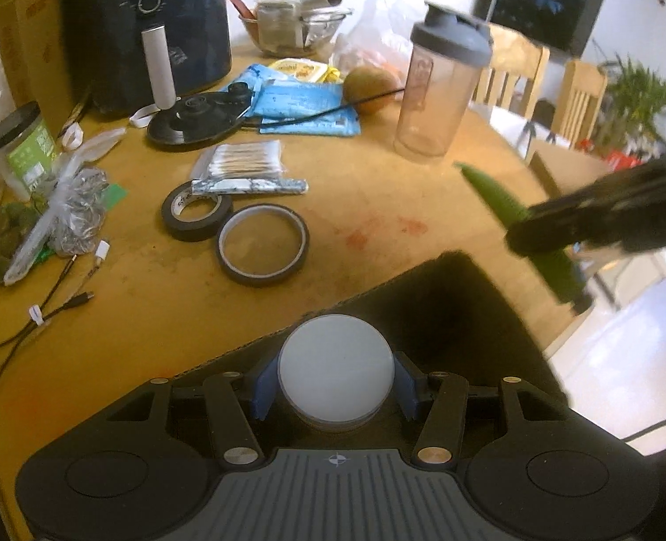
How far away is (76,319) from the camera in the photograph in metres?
0.22

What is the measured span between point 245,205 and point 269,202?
23mm

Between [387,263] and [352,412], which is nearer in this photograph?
[352,412]

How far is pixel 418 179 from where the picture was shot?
1.088 ft

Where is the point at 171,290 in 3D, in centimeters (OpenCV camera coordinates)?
(-13.0, 1.5, 24.1)

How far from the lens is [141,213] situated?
0.29 metres

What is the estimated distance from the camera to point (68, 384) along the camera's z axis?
7.34 inches

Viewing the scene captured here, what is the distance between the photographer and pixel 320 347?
125 millimetres

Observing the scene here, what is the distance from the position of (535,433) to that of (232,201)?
0.29 metres

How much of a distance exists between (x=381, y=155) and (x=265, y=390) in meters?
0.31

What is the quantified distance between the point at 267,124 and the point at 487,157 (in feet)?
0.91

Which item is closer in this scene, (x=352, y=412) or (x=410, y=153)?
(x=352, y=412)

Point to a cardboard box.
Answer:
(450, 307)

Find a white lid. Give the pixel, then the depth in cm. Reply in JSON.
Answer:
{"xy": [335, 369], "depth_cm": 12.0}

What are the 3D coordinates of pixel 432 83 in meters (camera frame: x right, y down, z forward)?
(0.098, -0.188, 0.279)

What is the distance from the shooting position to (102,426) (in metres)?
0.06

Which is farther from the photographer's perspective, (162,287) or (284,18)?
(284,18)

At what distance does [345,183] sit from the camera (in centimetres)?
32.1

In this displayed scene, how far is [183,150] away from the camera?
1.143 ft
